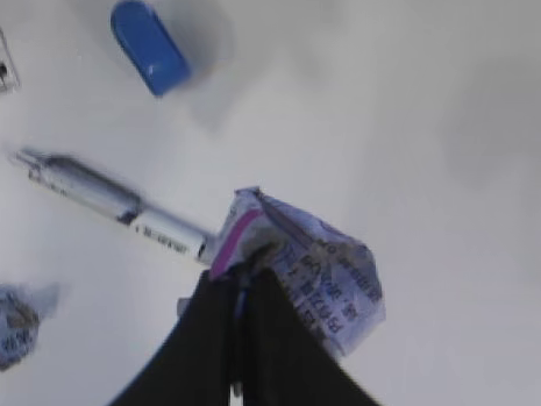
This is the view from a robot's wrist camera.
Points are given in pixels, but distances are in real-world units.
The distance separating pixel (6, 165) and pixel (254, 219) is roughly 7.3 in.
The distance separating pixel (365, 64) and pixel (89, 399) is roughly 8.3 in.
The distance separating pixel (264, 362) and pixel (455, 214) is roughly 8.9 in.
Pixel (6, 165) has a depth from the camera of 10.2 in.
In camera coordinates, pixel (455, 214) has a depth of 11.4 in.
In this image, the depth of pixel (254, 219) is roughly 4.6 in.
Pixel (264, 362) lies at roughly 3.3 in from the camera.
